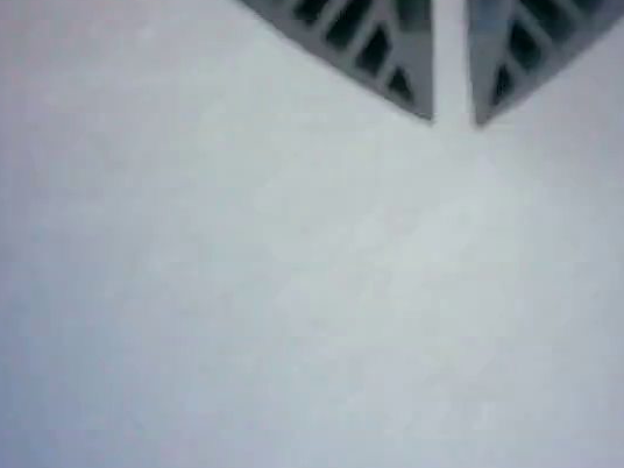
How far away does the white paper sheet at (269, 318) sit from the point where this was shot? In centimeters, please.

roughly 17.9 centimeters

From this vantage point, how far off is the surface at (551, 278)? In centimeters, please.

roughly 18.5 centimeters

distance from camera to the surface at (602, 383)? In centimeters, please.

roughly 17.0 centimeters

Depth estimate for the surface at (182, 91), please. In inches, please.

roughly 8.5 inches

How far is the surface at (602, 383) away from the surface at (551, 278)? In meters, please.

roughly 0.036 meters

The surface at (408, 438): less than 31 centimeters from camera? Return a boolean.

true

